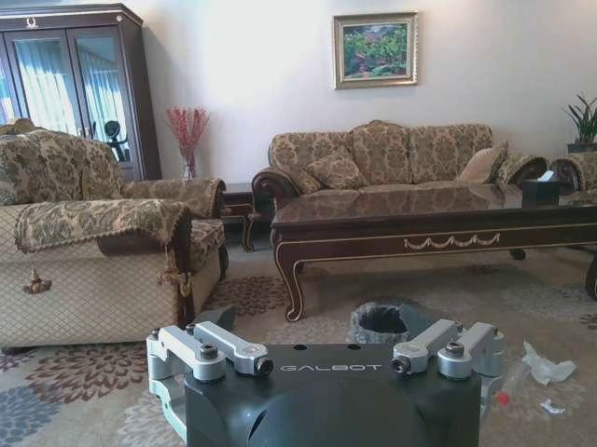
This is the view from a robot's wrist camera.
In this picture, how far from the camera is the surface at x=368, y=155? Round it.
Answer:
334 cm
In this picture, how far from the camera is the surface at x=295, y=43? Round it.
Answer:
341 cm
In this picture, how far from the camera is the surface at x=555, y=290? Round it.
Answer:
196 cm
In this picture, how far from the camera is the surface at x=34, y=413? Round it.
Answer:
124 cm
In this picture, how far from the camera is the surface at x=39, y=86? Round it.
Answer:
315 cm
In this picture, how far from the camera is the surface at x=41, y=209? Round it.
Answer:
139 cm
